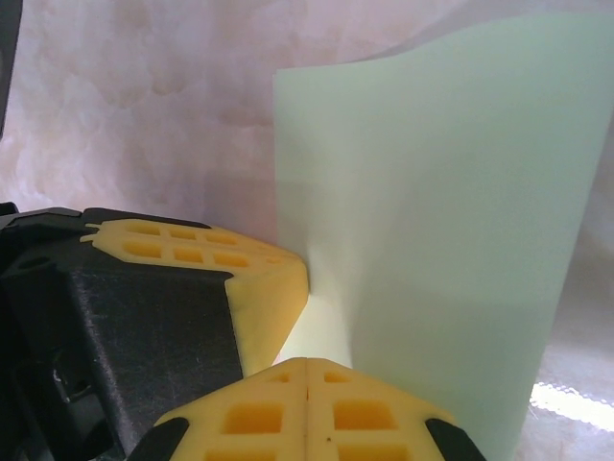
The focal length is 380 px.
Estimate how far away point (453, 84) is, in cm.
9.0
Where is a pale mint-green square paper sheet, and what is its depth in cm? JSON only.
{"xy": [436, 165], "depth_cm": 9.6}
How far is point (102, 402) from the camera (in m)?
0.086
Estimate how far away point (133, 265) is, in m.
0.087
